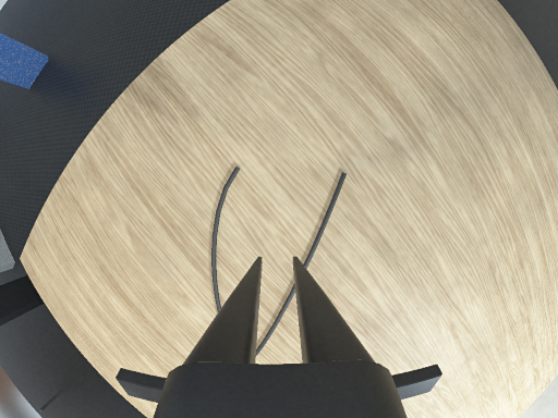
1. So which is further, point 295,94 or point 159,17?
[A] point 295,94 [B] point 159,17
B
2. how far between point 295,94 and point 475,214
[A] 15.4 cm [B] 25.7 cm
B
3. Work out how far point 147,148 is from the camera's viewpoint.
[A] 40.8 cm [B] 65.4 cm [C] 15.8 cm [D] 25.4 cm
D
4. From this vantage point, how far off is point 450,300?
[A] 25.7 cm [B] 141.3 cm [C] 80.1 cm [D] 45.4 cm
A
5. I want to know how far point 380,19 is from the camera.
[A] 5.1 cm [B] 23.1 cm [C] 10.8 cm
B
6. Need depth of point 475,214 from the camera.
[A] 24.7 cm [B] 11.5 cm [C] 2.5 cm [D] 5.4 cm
A
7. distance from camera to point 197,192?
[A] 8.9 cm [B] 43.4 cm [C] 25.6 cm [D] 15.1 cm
C
